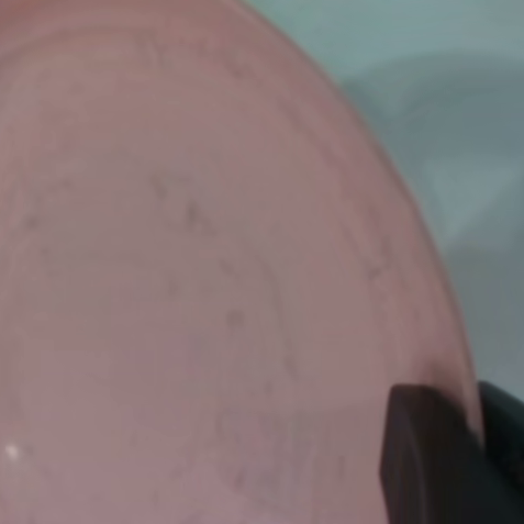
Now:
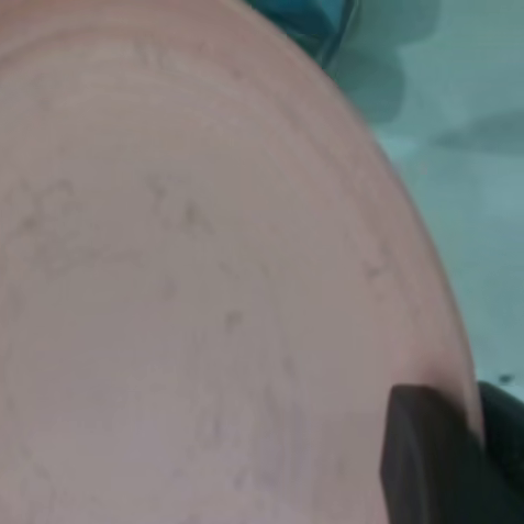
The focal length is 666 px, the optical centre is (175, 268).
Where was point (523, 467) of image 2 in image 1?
on the gripper
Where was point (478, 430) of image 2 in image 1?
on the gripper
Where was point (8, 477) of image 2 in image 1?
out of view
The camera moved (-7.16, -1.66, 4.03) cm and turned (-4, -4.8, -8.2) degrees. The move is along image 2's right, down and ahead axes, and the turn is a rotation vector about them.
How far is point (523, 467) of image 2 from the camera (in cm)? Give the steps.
In image 1: it moves with the camera, so can't triangulate
Estimated depth ≈ 10.6 cm
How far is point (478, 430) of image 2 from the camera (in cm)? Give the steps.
In image 1: it moves with the camera, so can't triangulate
Estimated depth ≈ 11.2 cm
